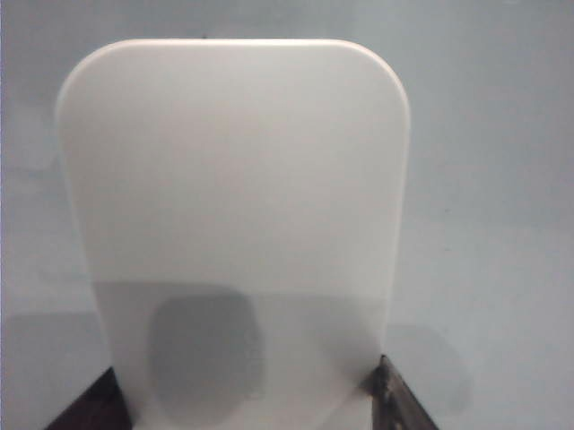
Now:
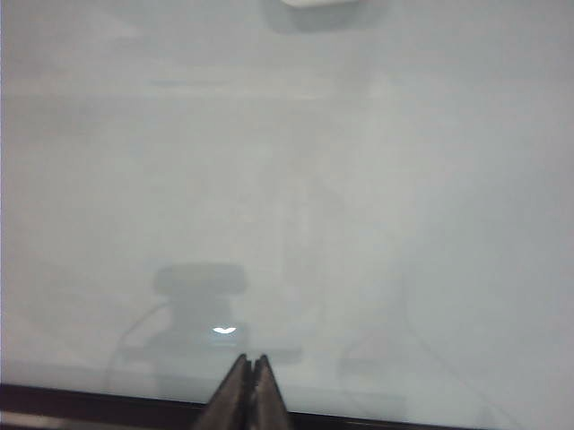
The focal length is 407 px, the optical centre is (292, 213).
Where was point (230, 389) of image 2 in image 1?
on the gripper
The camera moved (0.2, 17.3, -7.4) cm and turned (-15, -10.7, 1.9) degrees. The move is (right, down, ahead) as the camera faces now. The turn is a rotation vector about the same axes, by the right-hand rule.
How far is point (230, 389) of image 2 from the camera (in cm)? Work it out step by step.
Same point in image 1: it moves with the camera, so can't triangulate
Depth ≈ 8.4 cm
